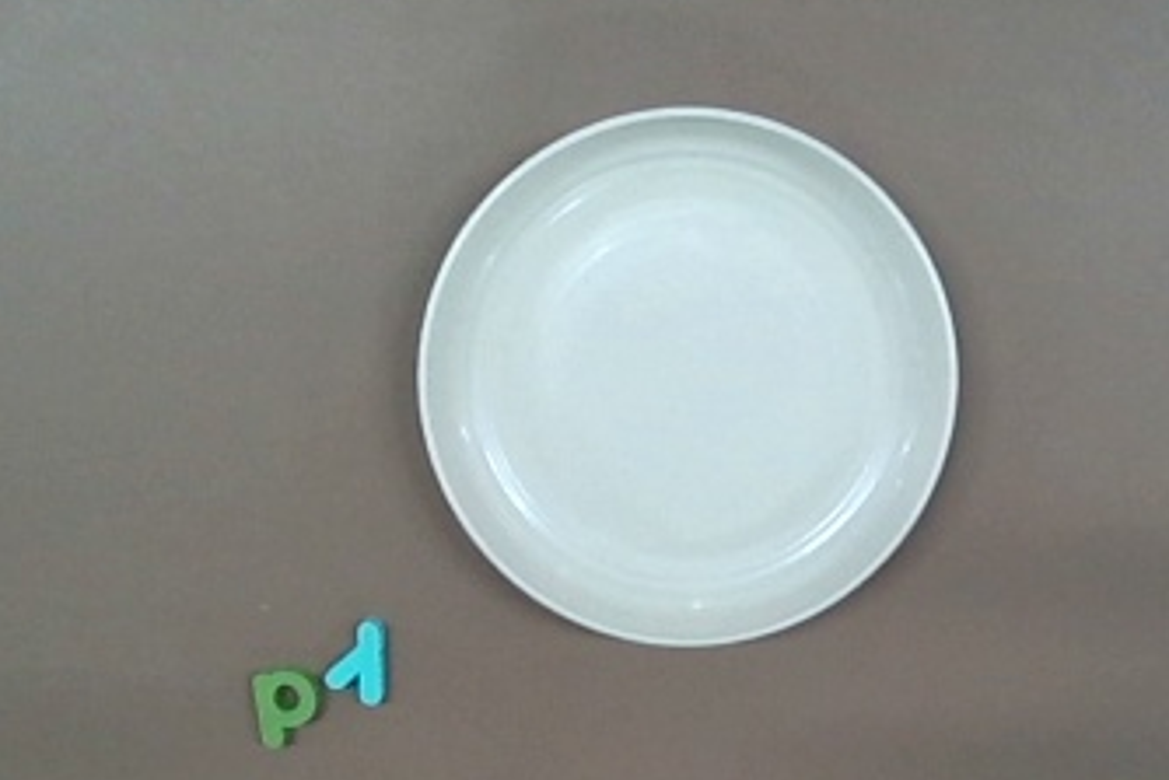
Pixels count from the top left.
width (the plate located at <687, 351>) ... 19.7cm
